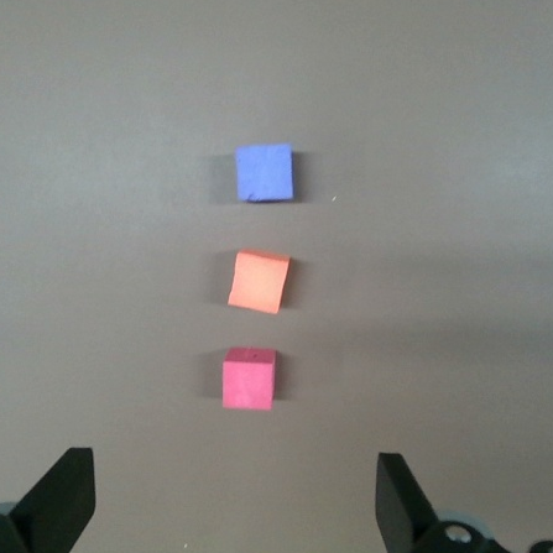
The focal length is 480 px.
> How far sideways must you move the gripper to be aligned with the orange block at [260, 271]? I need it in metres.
right by 0.003 m
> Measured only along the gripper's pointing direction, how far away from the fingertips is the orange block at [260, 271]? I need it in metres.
about 0.398 m
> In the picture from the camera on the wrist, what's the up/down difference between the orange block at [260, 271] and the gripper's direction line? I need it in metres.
up by 0.059 m
